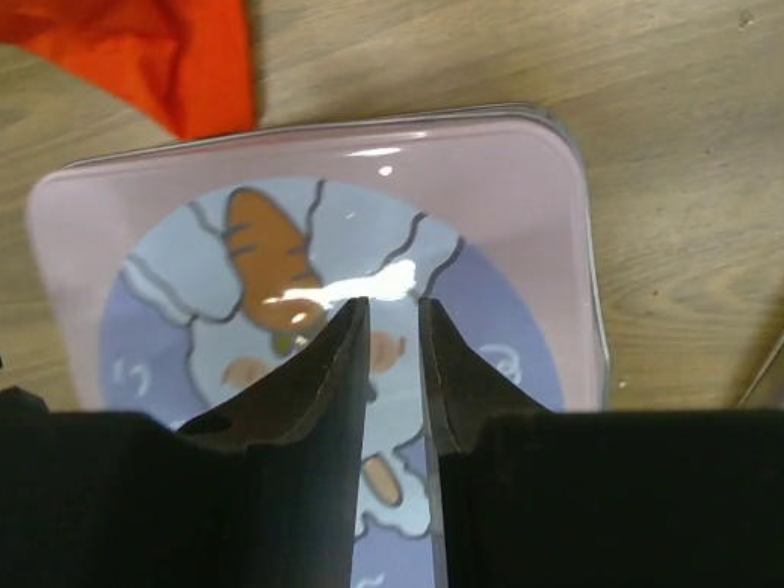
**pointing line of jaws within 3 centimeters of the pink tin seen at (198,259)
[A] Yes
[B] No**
[B] No

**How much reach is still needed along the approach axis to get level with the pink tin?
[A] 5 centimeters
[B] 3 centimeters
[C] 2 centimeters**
[B] 3 centimeters

